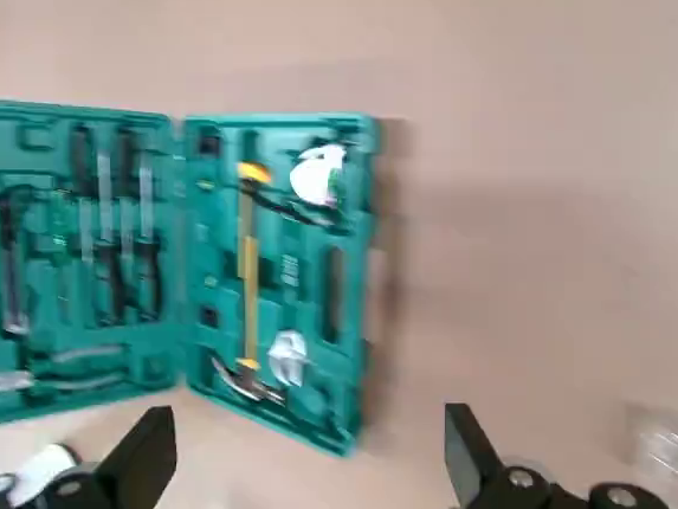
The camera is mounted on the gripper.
Q: How distant is point (251, 172) from point (388, 444)? Measure in inches.
A: It's about 12.9in.
Q: Find which of point (388, 444) and point (24, 507) lies farther from the camera.
A: Looks like point (388, 444).
Q: what is distance between point (281, 261) and point (477, 300)
Measure in inches.
A: That's roughly 8.1in.
Q: How far are point (546, 304) and point (82, 366) from each other? Measure in inches.
A: I get 20.1in.
Q: What distance separates point (82, 366) from the camera? Measure in inches.
A: Maybe 21.3in.
Q: Seen from the camera, which is farther off, point (251, 172) or point (477, 300)?
A: Point (251, 172) is further.
